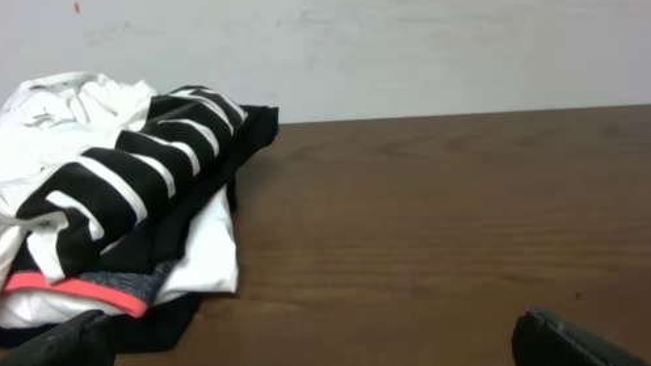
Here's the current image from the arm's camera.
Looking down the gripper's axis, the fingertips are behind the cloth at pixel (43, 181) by 156mm.
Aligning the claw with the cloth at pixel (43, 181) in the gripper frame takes 163mm left and 40mm down.
